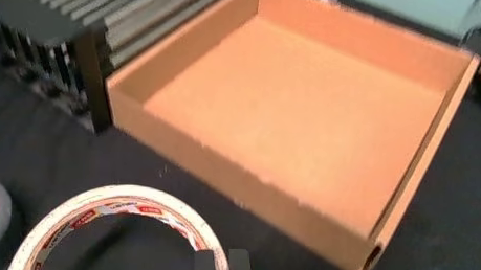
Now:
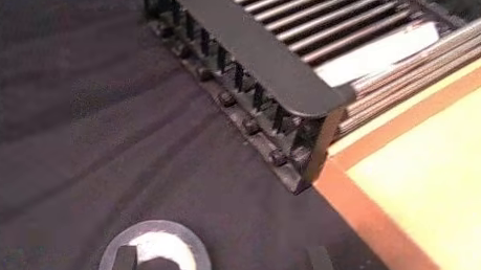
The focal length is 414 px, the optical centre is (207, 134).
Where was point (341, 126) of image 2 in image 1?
[111, 60]
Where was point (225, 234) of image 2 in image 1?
[35, 181]
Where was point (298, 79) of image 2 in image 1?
[47, 20]
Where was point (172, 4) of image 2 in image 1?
out of view
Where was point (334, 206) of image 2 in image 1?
[132, 134]
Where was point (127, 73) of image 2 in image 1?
out of view
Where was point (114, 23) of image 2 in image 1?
out of view
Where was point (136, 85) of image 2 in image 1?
out of view
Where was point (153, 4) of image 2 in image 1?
out of view
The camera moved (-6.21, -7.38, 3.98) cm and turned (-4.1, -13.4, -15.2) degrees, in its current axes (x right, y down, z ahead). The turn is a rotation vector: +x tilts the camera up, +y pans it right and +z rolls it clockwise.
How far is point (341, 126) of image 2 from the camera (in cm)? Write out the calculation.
In image 1: (111, 60)
Lens distortion: small
With the camera's turn undone = (111, 60) rotated by (4.1, 13.4, 15.2) degrees = (234, 21)
Parallax in x = 234 − 341 = -107 px
Pixels from centre = 234 − 207 = 27 px
Depth = (focal length × move right − pixels from centre × move ahead) / parallax = (414 × (-6.21) − 27 × 3.98) / (-107) = (-2570.94 − 107.46) / (-107) = -2678.4 / (-107) = 25.0 cm
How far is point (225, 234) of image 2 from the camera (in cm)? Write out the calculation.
In image 1: (35, 181)
Lens distortion: small
With the camera's turn undone = (35, 181) rotated by (4.1, 13.4, 15.2) degrees = (138, 118)
Parallax in y = 118 − 234 = -116 px
Pixels from centre = 118 − 134 = -16 px
Depth = (focal length × move down − pixels from centre × move ahead) / parallax = (414 × (-7.38) − (-16) × 3.98) / (-116) = (-3055.32 − (-63.68)) / (-116) = -2991.64 / (-116) = 25.8 cm
